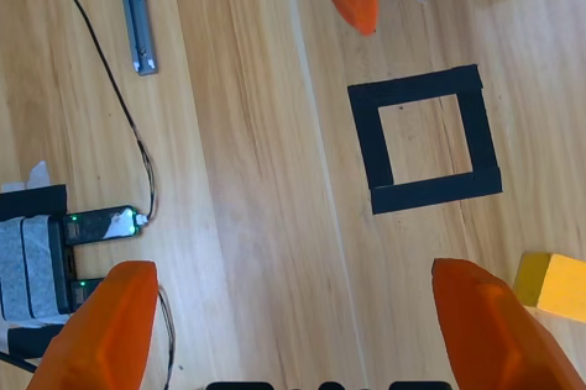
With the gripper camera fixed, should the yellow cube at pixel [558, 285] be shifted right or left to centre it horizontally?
left
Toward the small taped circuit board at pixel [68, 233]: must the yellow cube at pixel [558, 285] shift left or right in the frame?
left
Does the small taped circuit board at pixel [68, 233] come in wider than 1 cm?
yes
